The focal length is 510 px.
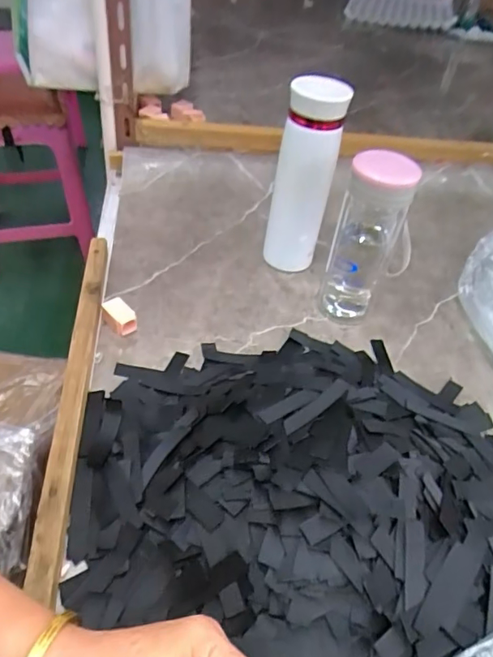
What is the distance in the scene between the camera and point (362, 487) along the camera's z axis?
0.356 meters

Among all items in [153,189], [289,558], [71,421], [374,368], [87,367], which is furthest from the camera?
[153,189]

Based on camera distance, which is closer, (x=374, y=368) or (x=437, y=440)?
(x=437, y=440)

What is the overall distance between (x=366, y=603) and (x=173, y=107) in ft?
2.641

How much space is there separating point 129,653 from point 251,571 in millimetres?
123

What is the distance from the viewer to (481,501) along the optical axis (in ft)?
1.383

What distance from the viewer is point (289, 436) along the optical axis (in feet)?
1.266

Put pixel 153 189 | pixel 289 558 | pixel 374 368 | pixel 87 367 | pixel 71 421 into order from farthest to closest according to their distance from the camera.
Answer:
pixel 153 189 → pixel 374 368 → pixel 87 367 → pixel 71 421 → pixel 289 558

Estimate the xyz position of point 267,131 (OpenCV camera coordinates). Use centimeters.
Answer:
(3.4, -31.4, 81.1)

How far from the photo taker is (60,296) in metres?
1.588

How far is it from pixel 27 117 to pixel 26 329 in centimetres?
62.4

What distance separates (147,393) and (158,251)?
9.25 inches

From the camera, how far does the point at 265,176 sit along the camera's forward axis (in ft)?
2.556

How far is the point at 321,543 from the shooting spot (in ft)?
1.111

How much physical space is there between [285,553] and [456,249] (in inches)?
21.62

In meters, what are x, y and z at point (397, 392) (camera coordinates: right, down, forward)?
(0.153, 0.065, 0.514)

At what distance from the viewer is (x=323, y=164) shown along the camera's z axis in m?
0.570

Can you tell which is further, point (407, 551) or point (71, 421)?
point (71, 421)

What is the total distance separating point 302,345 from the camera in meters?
0.554

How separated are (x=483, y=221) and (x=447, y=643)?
2.189ft

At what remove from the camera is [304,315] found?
23.49 inches

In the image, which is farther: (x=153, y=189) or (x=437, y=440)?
(x=153, y=189)

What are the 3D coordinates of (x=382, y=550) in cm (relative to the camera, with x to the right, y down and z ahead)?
(9.2, 15.0, 34.3)
